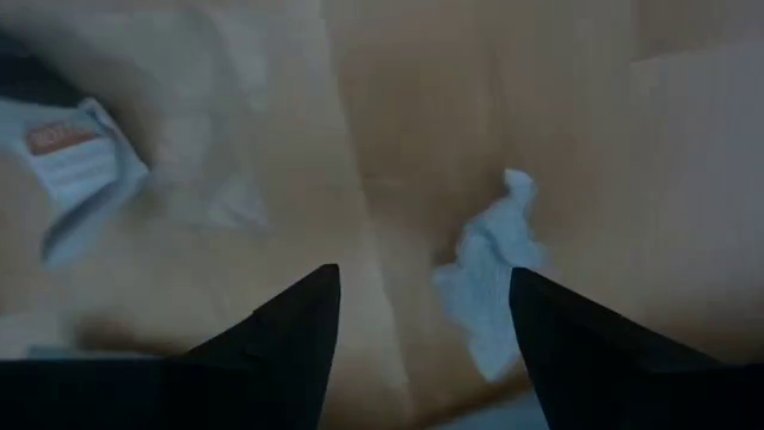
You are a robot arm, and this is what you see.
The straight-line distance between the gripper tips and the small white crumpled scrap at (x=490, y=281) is 1 inch.
